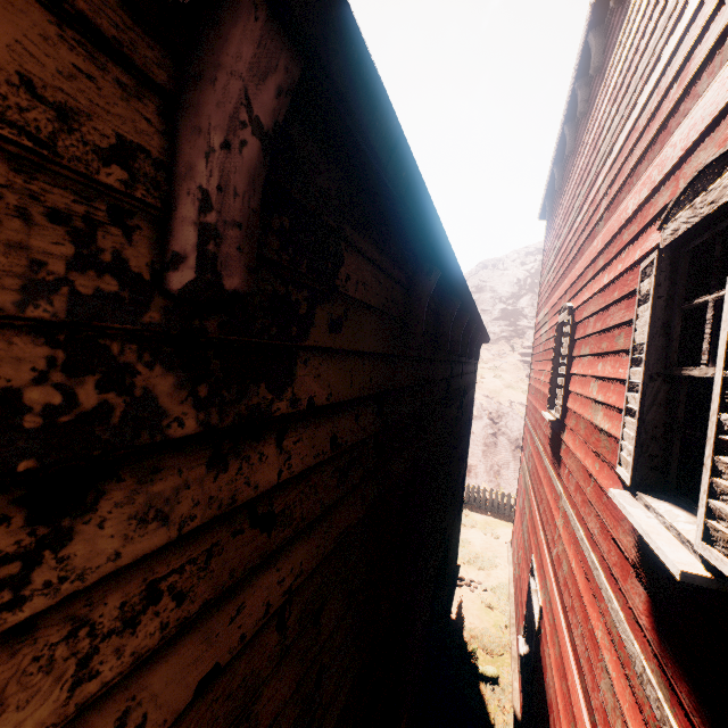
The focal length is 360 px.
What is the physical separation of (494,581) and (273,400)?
12.6m

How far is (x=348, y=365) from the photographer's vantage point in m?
1.55

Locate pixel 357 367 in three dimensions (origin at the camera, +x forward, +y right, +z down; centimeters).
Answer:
(165, -3, 2)

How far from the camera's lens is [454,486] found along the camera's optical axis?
6984mm

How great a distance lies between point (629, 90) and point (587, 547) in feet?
13.3

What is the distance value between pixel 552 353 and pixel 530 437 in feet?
10.4

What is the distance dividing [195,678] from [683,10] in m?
4.08

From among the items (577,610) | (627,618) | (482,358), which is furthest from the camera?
(482,358)

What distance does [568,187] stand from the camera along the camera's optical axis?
22.7 feet

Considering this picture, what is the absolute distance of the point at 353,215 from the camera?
136cm

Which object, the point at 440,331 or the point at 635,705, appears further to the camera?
the point at 440,331

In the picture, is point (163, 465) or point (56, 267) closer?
point (56, 267)

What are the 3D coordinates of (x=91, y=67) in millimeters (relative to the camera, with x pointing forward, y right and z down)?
(537, -402, -437)

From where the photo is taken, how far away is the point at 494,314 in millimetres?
40250

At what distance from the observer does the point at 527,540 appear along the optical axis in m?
7.36

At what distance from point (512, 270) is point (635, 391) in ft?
160

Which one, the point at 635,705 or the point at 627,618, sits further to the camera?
the point at 627,618

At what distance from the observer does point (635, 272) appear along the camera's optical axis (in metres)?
2.65

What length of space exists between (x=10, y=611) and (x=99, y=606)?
0.51 ft

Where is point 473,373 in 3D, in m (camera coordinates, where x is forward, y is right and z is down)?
(8.73, 2.63, 0.23)

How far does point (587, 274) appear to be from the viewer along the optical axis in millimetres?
4289

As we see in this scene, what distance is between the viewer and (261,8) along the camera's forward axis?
613 millimetres

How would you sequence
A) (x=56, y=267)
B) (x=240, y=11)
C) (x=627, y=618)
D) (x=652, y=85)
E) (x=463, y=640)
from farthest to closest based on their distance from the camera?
(x=463, y=640) → (x=652, y=85) → (x=627, y=618) → (x=240, y=11) → (x=56, y=267)
